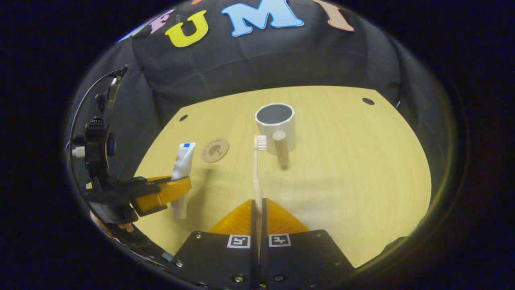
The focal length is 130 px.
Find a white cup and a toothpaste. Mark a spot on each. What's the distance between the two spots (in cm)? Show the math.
White cup: at (274, 114), depth ≈ 32.5 cm
Toothpaste: at (181, 170), depth ≈ 21.7 cm
Offset across the image ≈ 24.4 cm
Depth offset = 32.5 − 21.7 = 10.8 cm
Total distance = √(offset across the image² + depth offset²) = √(24.4² + 10.8²) = 26.7 cm
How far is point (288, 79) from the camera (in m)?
0.598
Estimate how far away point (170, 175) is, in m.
0.370
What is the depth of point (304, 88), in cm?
52.1
